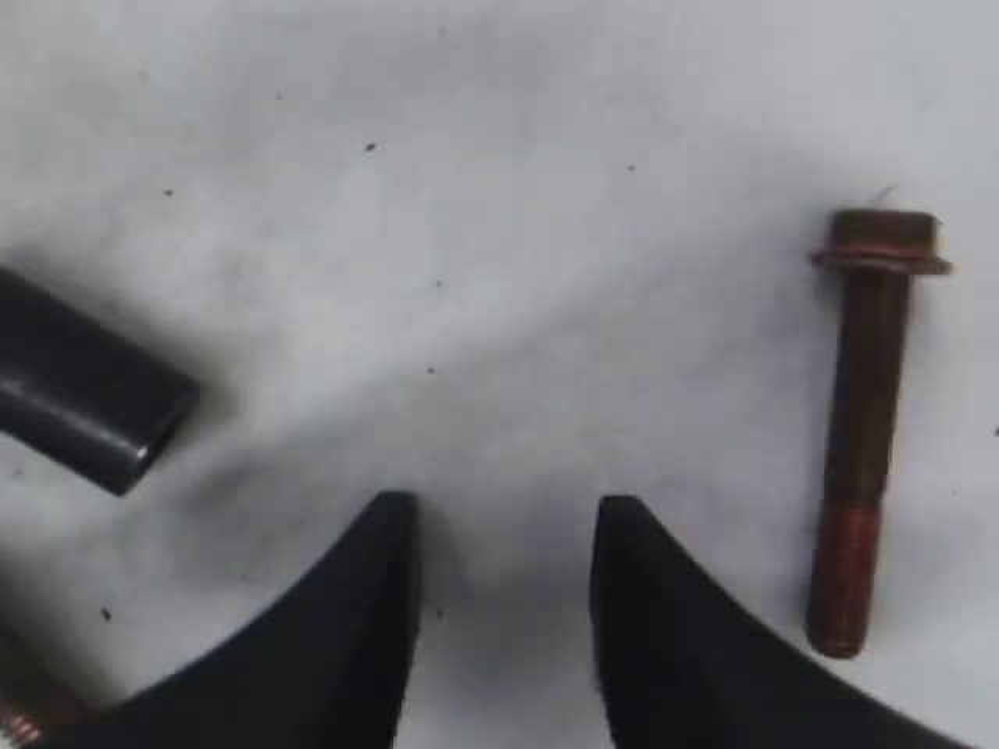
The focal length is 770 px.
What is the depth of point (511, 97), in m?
0.120
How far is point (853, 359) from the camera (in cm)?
12.5
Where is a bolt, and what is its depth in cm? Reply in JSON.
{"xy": [865, 453], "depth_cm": 12.4}
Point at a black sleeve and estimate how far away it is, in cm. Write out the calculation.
Location: (89, 408)
Edges: (34, 448), (103, 328)
Span in pixels = sqrt((103 - 34)^2 + (448 - 328)^2) = 138 px
Physical span: about 1.8 cm
Depth = focal length * physical span / span in pixels = 770 * 1.8 / 138 = 10.0 cm
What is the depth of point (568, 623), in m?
0.129
